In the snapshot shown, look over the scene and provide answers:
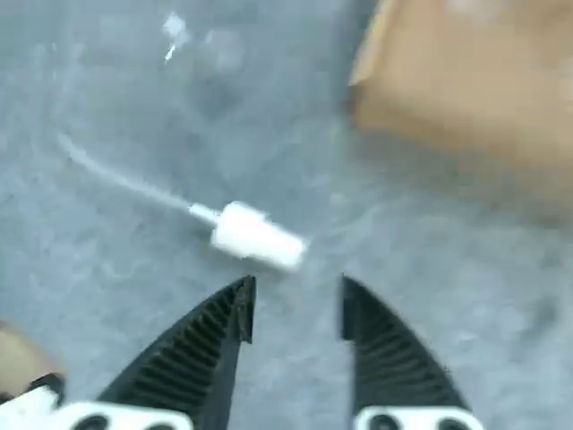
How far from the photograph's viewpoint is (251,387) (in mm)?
194

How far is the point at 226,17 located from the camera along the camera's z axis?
0.721 ft

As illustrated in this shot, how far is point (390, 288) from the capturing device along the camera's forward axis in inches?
7.60

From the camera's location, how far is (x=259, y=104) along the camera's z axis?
0.693 feet

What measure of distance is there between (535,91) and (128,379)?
21.2 centimetres

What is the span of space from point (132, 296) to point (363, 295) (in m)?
0.135

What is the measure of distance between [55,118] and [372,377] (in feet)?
0.712

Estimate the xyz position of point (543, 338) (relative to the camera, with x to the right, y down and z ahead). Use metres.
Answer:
(0.112, 0.056, 0.184)

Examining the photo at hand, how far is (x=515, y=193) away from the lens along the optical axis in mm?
193

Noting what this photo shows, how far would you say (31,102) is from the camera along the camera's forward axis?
0.733 feet

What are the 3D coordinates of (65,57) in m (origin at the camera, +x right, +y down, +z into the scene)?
(-0.129, -0.088, 0.225)

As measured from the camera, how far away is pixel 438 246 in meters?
0.194

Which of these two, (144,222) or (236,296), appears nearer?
(236,296)

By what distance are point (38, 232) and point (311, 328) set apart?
152 millimetres

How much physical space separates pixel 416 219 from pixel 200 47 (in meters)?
0.146

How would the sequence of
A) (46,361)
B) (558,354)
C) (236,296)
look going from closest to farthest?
(236,296), (558,354), (46,361)

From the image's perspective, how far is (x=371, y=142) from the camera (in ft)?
0.667

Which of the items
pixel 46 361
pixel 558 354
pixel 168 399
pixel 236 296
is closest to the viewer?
pixel 168 399

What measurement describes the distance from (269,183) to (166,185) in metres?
0.054

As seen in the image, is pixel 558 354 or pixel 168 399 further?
pixel 558 354

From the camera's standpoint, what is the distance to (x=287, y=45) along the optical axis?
214 millimetres

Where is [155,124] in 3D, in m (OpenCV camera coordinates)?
(-0.075, -0.049, 0.215)

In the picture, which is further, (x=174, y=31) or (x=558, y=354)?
(x=174, y=31)
